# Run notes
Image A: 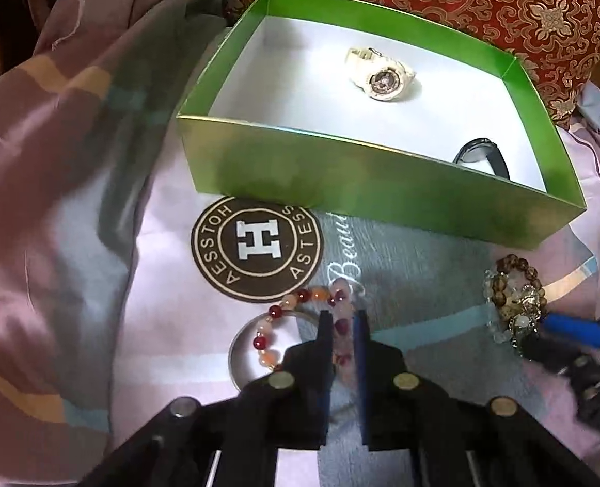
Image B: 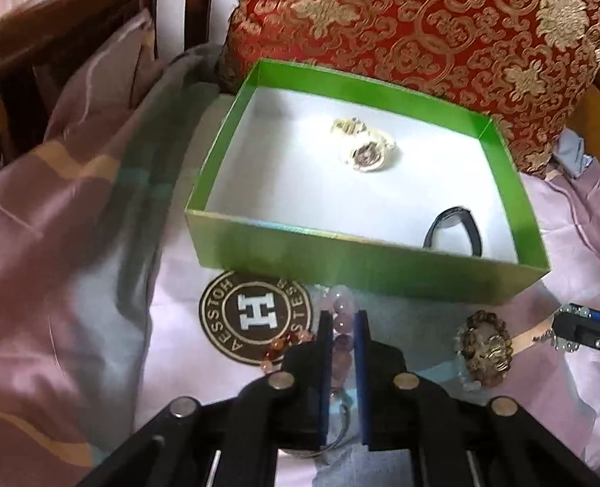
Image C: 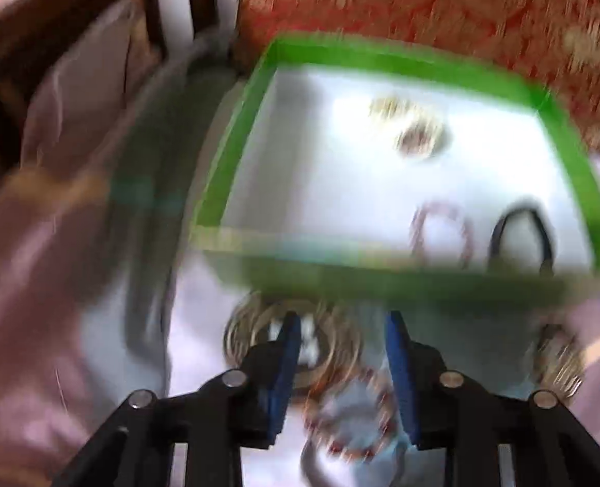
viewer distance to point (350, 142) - 26 centimeters
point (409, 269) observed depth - 14 centimeters
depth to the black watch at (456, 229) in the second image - 29 centimeters
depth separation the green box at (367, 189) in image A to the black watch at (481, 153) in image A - 5 centimeters
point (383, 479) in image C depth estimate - 14 centimeters
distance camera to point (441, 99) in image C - 26 centimeters
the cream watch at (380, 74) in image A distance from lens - 25 centimeters
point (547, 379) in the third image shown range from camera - 16 centimeters
